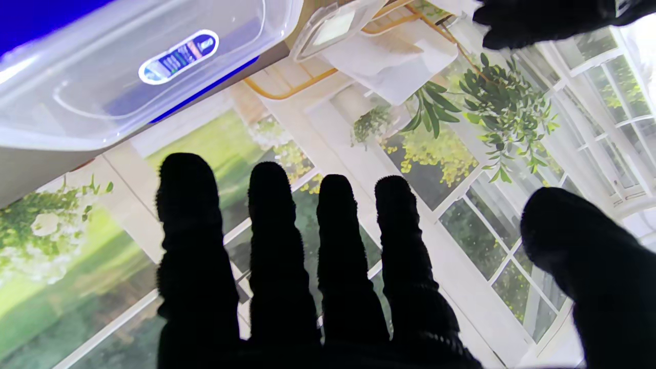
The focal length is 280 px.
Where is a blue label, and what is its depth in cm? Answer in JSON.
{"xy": [162, 67], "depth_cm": 18.2}
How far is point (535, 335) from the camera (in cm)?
60.0
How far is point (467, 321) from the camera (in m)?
0.555
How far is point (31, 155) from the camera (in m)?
0.311
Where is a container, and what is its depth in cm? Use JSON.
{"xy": [103, 75], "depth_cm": 15.2}
